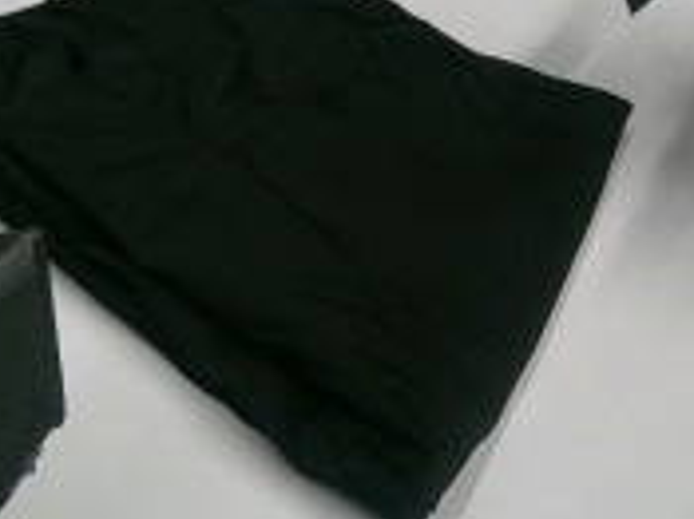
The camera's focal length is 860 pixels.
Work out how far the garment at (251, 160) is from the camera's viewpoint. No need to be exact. 34 cm
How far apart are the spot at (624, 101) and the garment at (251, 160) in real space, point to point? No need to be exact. 18 cm
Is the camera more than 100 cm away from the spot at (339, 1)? nope
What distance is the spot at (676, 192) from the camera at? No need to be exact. 38 cm
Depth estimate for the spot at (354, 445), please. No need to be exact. 26 cm
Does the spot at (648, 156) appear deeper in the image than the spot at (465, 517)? yep
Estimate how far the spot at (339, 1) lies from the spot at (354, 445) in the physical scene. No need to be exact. 24 cm
